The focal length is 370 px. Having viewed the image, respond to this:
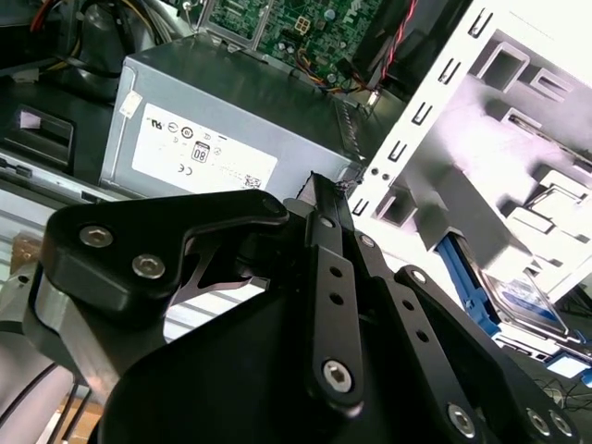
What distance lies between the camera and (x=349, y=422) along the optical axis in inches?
2.34

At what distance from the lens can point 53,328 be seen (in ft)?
0.256

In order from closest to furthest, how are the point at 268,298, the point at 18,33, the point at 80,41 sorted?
the point at 268,298, the point at 18,33, the point at 80,41

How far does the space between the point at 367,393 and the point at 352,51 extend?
0.294 m

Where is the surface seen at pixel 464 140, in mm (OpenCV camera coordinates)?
(165, -78, 355)

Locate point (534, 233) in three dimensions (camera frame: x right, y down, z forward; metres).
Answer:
(0.267, 0.015, 0.405)

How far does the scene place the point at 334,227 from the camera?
0.406 feet

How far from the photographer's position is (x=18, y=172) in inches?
8.25

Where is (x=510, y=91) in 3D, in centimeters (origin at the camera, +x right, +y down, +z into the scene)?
(19.5, -11.6, 32.8)

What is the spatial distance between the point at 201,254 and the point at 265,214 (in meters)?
0.023

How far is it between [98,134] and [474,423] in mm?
324

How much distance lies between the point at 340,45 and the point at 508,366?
272mm

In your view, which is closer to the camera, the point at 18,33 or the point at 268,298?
the point at 268,298

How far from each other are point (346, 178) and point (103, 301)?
165 millimetres

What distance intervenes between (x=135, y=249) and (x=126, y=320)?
0.014 metres

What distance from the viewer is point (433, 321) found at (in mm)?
106

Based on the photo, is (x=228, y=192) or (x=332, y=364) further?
(x=228, y=192)

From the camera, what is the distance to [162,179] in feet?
0.721

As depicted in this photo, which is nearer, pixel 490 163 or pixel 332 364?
pixel 332 364

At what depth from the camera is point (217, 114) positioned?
0.651ft

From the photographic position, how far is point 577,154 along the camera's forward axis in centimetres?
35.0

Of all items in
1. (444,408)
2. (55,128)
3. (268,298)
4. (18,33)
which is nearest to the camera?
(444,408)

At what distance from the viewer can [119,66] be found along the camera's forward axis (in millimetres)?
327
